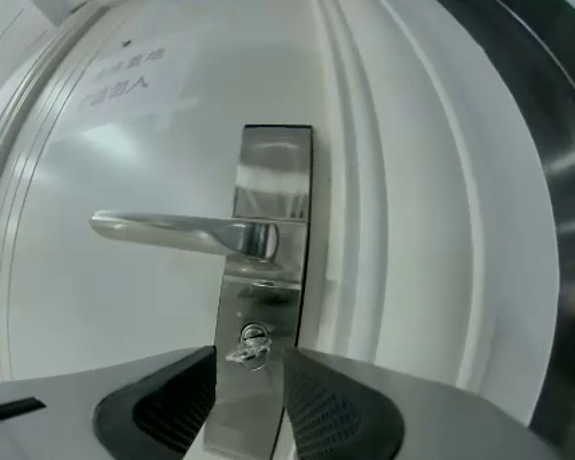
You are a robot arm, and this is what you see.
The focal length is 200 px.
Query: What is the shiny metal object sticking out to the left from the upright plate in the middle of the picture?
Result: A lever door handle
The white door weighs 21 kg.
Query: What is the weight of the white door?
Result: 21 kg
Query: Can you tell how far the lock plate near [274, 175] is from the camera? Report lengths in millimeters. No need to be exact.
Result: 180mm
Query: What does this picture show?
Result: A gripper faces a white door with a shiny metal lever handle and a lock with a key in it.
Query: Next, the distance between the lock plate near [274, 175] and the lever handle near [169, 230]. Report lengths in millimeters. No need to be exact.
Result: 107mm
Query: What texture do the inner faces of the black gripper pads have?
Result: A fine grid or dotted texture
